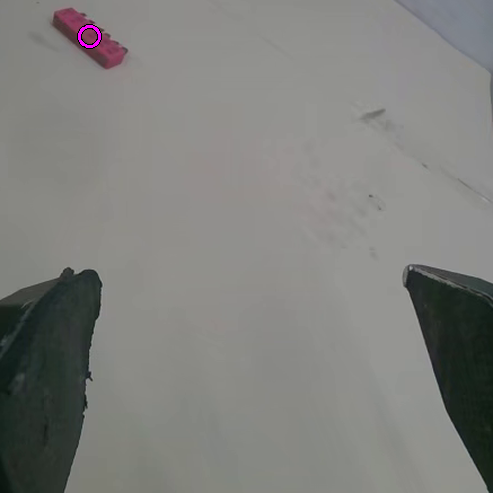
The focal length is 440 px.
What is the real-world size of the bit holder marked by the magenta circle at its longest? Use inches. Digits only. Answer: 1.9
